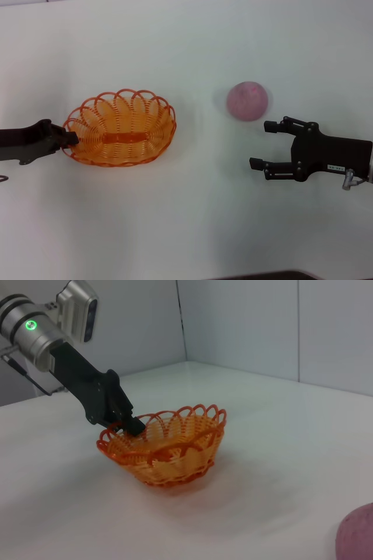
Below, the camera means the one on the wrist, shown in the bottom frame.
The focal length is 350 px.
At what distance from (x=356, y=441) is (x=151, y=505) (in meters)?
0.246

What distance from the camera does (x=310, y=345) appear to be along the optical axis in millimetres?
603

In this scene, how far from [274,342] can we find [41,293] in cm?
49.8

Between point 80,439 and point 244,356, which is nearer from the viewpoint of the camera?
point 80,439

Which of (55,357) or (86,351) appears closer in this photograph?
(55,357)

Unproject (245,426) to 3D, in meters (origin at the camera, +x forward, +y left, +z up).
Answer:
(0.489, -0.077, -0.008)

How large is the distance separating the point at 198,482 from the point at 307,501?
10.9cm

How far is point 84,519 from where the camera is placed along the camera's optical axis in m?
0.329

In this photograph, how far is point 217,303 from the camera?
78.8cm

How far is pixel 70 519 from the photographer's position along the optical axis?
0.332 meters

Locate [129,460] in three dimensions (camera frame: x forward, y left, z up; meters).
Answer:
(0.346, 0.059, -0.039)

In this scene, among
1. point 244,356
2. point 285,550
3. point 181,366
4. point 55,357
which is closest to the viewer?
point 285,550

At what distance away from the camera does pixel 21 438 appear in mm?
553

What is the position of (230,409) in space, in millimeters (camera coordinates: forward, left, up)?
(564, -64, 19)

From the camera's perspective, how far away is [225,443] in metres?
0.444

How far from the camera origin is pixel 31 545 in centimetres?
30.3

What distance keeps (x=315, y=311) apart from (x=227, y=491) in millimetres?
376

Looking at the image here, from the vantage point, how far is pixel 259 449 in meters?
0.419

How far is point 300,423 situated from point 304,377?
190 millimetres

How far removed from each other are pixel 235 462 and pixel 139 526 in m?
0.136

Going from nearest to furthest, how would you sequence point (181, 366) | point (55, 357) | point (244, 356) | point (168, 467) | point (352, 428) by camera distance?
1. point (168, 467)
2. point (55, 357)
3. point (352, 428)
4. point (244, 356)
5. point (181, 366)

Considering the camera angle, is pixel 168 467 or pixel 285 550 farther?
pixel 168 467

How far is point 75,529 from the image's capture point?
0.317 meters
